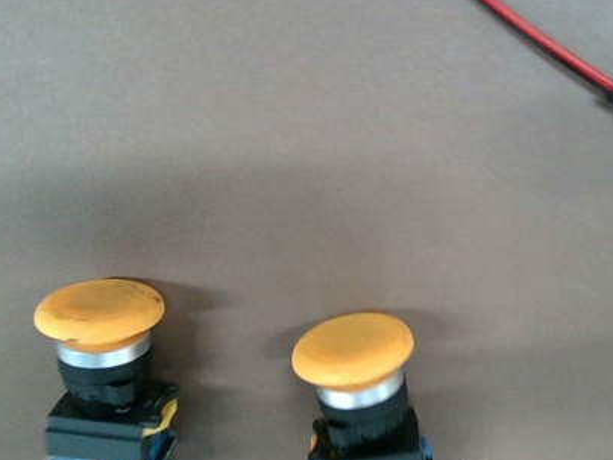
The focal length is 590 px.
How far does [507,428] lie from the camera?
0.206 m

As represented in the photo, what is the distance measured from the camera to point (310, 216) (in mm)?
194

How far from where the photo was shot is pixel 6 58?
0.191 m

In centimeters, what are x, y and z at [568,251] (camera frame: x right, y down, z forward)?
(8.6, 0.7, 18.9)

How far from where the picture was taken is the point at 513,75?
17.8cm

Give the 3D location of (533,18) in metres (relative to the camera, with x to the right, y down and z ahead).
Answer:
(0.067, -0.062, 0.174)

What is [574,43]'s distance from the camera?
0.174 metres

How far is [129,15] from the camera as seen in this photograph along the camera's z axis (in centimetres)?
18.4

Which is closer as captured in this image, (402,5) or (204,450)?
(402,5)

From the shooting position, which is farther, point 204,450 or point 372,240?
point 204,450

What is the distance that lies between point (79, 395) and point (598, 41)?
0.194 meters

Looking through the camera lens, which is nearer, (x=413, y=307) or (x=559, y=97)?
(x=559, y=97)

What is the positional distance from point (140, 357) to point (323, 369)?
2.37 inches

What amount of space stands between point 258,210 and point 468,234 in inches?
2.72

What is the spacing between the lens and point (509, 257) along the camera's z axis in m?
0.191

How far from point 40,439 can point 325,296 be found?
0.125 meters

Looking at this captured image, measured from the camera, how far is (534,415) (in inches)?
8.03

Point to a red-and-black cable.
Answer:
(519, 23)
